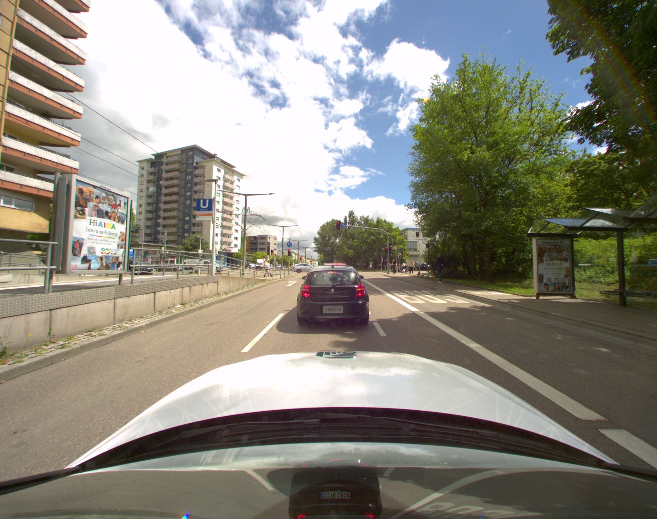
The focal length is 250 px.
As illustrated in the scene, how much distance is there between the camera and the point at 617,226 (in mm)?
7581

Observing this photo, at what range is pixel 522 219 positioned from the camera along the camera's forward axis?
48.2 feet

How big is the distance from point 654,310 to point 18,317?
13.8 meters

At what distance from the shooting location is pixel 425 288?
13497mm

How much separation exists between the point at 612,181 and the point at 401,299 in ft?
82.6

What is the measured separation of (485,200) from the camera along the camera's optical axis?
604 inches

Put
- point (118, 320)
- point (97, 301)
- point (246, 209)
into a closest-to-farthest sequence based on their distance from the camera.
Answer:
point (97, 301) < point (118, 320) < point (246, 209)

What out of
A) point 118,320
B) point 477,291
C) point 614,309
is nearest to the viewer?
point 118,320

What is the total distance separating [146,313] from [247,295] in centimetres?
486

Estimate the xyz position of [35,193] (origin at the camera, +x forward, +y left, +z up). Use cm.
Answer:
(2138, 2587, 552)

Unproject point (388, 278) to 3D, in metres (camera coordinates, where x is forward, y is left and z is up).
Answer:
(21.42, -4.87, -1.77)

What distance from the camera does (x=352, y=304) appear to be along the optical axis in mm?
5451

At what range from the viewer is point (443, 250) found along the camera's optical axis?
2053cm

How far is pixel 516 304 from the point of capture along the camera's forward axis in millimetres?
7574

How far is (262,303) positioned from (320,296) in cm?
430

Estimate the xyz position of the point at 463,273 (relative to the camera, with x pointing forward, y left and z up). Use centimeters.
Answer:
(2014, -1068, -120)

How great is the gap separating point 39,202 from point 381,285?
31056mm

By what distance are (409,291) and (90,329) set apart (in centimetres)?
1126

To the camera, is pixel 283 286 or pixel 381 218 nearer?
pixel 283 286

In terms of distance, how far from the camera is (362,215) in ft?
235

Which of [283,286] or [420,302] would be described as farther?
[283,286]

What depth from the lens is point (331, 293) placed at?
5.42 metres

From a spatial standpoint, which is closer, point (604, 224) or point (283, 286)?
point (604, 224)
